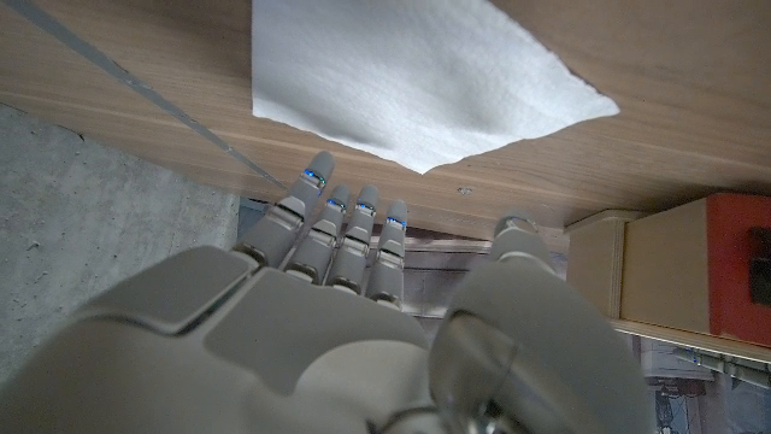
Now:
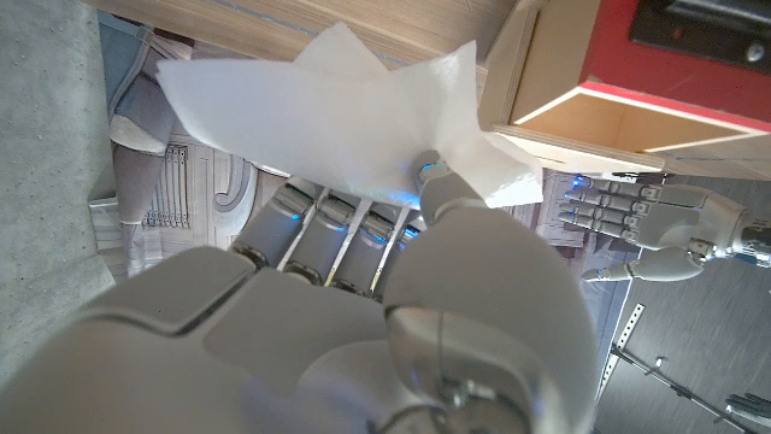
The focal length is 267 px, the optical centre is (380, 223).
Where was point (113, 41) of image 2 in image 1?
[247, 216]
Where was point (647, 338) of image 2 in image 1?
out of view
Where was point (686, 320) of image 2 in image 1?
out of view
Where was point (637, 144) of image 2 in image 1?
out of view
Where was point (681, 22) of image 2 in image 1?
out of view
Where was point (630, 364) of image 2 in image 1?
out of view
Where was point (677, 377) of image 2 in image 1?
out of view
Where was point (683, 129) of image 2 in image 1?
out of view
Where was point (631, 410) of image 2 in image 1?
out of view
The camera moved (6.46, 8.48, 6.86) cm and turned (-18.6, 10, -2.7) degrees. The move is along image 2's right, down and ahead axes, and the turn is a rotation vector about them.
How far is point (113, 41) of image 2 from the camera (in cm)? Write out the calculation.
In image 1: (247, 216)
Lens distortion: small, but non-square pixels can throw off triangulation
Depth by eye ≈ 55.5 cm
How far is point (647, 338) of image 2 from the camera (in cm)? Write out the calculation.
In image 1: out of view, so can't triangulate
Depth by eye ≈ 158.0 cm
